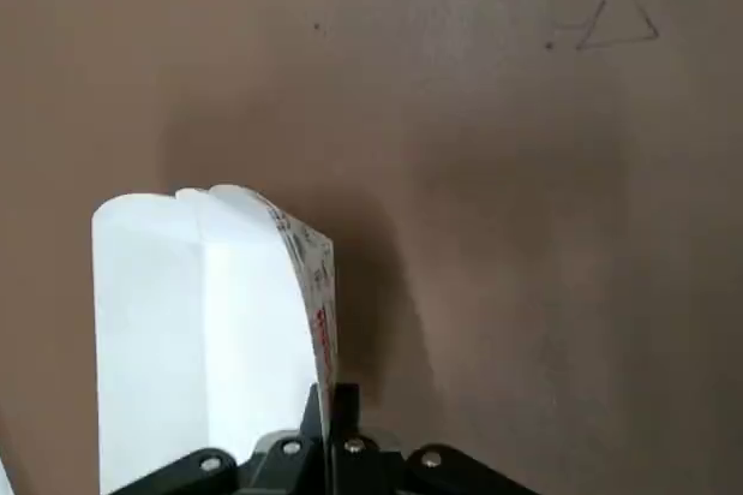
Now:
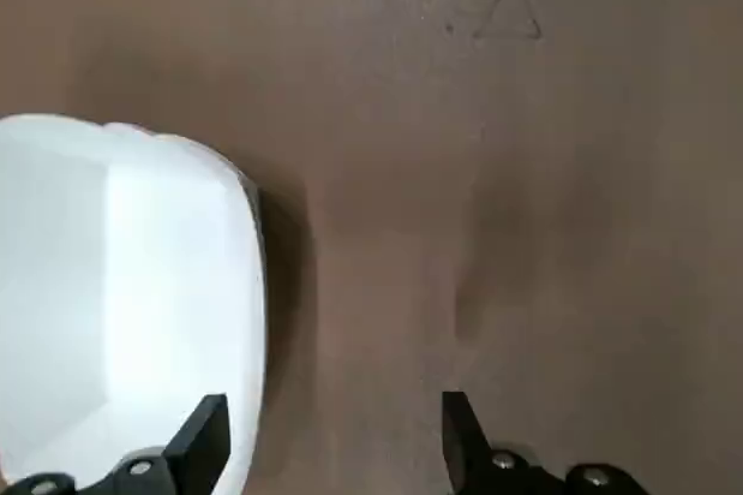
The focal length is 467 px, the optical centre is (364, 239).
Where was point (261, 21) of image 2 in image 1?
[348, 72]
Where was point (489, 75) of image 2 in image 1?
[600, 87]
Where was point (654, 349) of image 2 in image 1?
out of view
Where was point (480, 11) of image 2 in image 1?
[582, 21]
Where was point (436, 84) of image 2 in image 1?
[541, 107]
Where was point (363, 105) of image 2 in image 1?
[463, 139]
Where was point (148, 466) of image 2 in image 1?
on the gripper
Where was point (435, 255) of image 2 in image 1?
[561, 284]
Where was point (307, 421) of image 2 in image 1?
hidden
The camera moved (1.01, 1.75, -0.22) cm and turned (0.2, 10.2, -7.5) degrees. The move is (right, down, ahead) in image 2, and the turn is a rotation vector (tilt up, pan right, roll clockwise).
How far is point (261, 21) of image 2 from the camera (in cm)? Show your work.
Same point in image 1: (348, 72)
Lens distortion: small
Corrected for the turn = (348, 72) rotated by (-0.2, -10.2, 7.5) degrees = (286, 65)
Disparity in y = 65 - 21 = 44 px
Pixels from centre = 65 - 239 = -174 px
Depth = (focal length * move down - pixels from centre * move ahead) / disparity = (467 * 1.75 - (-174) * (-0.22)) / 44 = (817.25 - 38.28) / 44 = 778.97 / 44 = 17.7 cm
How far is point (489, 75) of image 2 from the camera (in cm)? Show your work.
Same point in image 1: (600, 87)
Lens distortion: small
Corrected for the turn = (600, 87) rotated by (-0.2, -10.2, 7.5) degrees = (519, 124)
Disparity in y = 124 - 75 = 49 px
Pixels from centre = 124 - 239 = -115 px
Depth = (focal length * move down - pixels from centre * move ahead) / disparity = (467 * 1.75 - (-115) * (-0.22)) / 49 = (817.25 - 25.3) / 49 = 791.95 / 49 = 16.2 cm
